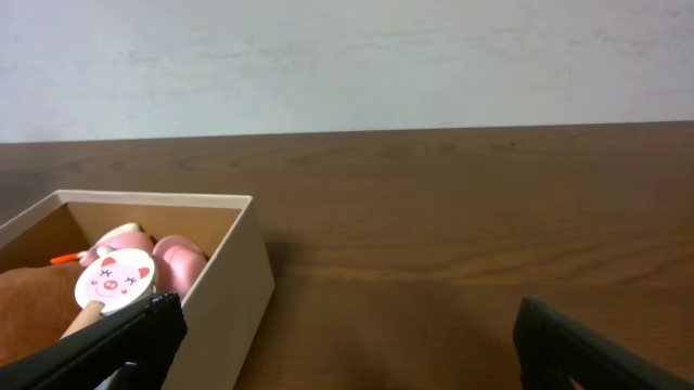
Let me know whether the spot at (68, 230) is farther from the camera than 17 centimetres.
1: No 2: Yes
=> 2
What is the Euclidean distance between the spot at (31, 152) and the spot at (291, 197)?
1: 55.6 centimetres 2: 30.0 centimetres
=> 1
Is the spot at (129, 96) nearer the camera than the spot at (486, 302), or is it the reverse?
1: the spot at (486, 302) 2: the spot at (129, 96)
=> 1
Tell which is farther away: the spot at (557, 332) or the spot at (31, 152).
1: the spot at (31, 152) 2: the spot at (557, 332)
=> 1
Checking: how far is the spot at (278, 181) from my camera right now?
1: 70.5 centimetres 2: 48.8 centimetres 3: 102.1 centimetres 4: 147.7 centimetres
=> 2
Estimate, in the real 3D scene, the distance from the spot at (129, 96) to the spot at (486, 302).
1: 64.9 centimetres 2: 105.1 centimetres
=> 1
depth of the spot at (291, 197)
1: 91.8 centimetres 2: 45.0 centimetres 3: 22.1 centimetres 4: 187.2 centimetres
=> 2
